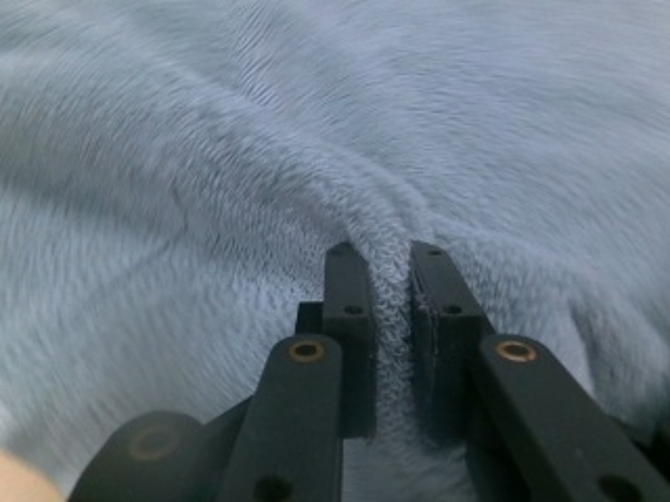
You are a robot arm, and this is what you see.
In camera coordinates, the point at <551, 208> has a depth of 120 millimeters.
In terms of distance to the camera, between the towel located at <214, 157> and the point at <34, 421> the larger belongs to the towel located at <214, 157>.
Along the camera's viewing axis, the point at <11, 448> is 98 millimeters out.
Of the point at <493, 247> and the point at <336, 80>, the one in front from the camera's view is the point at <493, 247>.
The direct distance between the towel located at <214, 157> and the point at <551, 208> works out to 94 millimeters.
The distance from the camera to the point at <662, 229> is 107 millimeters.
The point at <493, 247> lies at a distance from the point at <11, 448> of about 116 millimeters.
